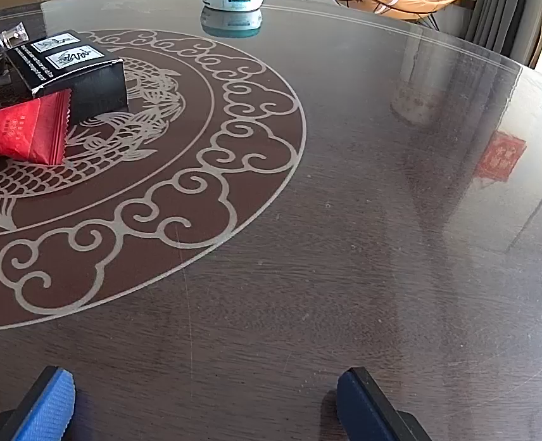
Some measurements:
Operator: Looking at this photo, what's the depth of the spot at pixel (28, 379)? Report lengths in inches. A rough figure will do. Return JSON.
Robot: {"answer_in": 4}
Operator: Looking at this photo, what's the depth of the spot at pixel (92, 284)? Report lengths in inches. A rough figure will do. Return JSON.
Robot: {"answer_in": 5}
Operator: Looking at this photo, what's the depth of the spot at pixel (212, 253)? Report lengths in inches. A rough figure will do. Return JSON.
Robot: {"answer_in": 6}
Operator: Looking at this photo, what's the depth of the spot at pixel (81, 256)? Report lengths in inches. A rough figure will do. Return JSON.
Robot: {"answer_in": 6}
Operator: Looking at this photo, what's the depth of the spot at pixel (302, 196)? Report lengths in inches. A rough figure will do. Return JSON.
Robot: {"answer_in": 7}
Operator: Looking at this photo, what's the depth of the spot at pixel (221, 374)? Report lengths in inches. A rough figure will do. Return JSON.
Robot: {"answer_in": 5}
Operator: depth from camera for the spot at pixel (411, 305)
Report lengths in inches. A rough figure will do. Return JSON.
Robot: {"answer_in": 6}
